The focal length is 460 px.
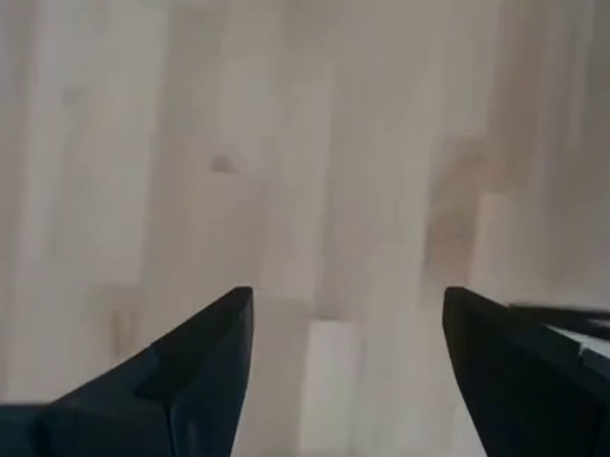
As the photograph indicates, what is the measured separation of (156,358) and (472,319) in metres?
0.059

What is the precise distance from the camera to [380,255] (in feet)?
1.299

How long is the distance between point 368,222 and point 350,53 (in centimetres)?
14.4

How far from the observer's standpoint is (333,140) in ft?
1.264

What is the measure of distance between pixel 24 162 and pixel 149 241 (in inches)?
4.39

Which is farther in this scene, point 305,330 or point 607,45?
point 607,45

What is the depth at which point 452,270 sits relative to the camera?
0.407 metres

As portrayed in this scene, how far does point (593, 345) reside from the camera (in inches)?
16.88

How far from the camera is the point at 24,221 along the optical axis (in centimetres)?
35.4

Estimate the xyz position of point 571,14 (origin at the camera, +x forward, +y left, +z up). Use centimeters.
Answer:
(41.2, -24.2, 19.4)

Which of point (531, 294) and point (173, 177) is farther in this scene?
point (531, 294)

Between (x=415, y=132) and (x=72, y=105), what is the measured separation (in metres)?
0.279

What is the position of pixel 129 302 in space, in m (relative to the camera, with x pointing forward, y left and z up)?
(0.368, 0.141, -0.059)

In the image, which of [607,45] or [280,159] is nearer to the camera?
[280,159]

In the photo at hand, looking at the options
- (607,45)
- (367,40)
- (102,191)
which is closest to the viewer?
(102,191)

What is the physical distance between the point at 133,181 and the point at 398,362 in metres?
0.270

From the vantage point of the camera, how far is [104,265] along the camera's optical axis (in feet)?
1.193

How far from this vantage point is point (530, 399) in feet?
0.236

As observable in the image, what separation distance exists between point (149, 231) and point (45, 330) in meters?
0.112

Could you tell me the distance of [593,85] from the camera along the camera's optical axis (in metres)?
0.418

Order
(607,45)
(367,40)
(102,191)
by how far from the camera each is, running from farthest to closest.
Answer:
(607,45) > (367,40) > (102,191)

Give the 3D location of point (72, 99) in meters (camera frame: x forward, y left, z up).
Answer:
(0.354, 0.180, 0.100)

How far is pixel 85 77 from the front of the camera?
35.4cm
